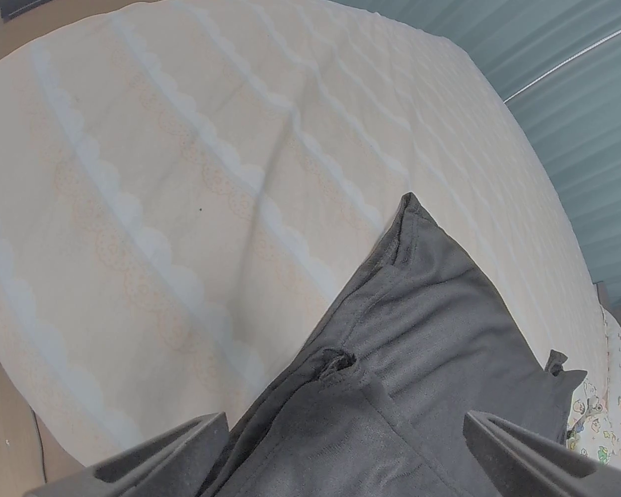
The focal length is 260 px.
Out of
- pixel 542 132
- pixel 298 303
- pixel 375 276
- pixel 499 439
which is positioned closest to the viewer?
pixel 499 439

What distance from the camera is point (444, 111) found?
1.364 ft

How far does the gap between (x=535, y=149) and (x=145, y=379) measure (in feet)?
5.694

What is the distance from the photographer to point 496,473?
49 millimetres

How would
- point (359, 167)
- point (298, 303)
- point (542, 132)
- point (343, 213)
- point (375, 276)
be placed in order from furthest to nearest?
1. point (542, 132)
2. point (359, 167)
3. point (343, 213)
4. point (375, 276)
5. point (298, 303)

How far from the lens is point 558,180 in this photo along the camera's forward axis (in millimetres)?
1065

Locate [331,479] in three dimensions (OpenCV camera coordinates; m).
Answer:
(0.009, 0.137, 0.118)

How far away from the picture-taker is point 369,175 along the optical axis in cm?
24.3

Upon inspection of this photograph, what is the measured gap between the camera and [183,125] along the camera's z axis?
0.174 metres

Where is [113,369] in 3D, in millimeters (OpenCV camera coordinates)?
(-102, 56, 106)

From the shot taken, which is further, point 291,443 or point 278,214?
point 278,214

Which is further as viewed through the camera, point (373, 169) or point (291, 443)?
point (373, 169)

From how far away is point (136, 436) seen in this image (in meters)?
0.098

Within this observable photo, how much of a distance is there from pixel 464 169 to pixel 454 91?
30.5cm

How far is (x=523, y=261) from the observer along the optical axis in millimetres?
371

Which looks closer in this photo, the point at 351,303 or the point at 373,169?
the point at 351,303

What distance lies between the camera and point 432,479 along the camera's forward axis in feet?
0.468

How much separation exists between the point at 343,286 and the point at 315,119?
0.161m

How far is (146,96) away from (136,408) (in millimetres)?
207

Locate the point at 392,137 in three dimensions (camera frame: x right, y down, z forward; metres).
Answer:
(0.093, -0.132, 0.289)

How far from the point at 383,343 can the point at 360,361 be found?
24mm

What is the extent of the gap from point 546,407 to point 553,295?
0.272 meters

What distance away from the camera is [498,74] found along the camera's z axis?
1020 millimetres
